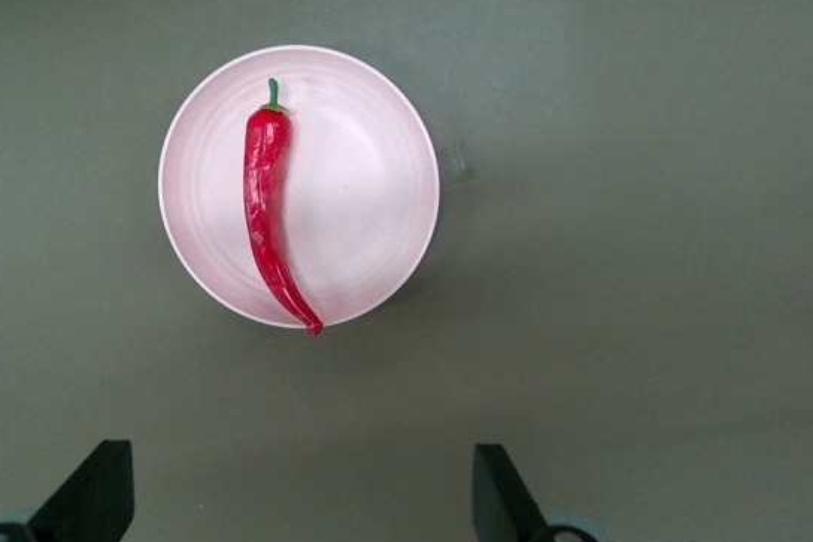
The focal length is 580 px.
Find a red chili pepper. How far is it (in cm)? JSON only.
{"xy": [269, 124], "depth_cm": 39.9}
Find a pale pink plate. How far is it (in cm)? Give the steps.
Position in the image: (361, 193)
Edge pixels: (158, 186), (437, 186)
Size in the image = 437 − 158 = 279 px
Actual size ≈ 19.5 cm
Depth = focal length × actual size ÷ size in the image = 580 × 19.5 ÷ 279 = 40.5 cm
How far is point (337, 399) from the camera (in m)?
0.46
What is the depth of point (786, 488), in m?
0.44
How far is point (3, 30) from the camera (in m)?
0.42
